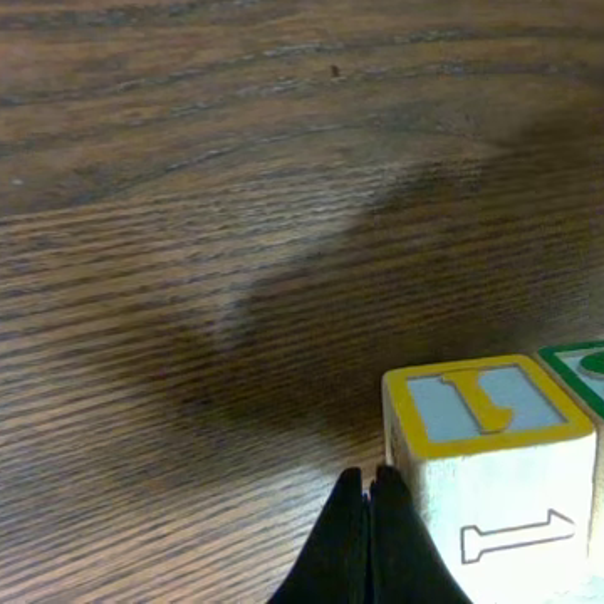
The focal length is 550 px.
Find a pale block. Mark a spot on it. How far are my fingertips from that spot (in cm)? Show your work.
Where the fingertips would meet: at (370, 496), depth ≈ 9.5 cm
Pale block: at (487, 428), depth ≈ 8.7 cm
Ahead = object depth − fingertip depth = 8.7 − 9.5 = -0.8 cm
Right of the fingertips ≈ 1.9 cm
Down from the fingertips ≈ -1.4 cm
Total distance = √(ahead² + right² + down²) = √((-0.8)² + 1.9² + (-1.4)²) = 2.5 cm
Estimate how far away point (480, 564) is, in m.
0.09
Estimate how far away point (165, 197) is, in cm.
8.0
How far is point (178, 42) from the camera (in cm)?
7.5
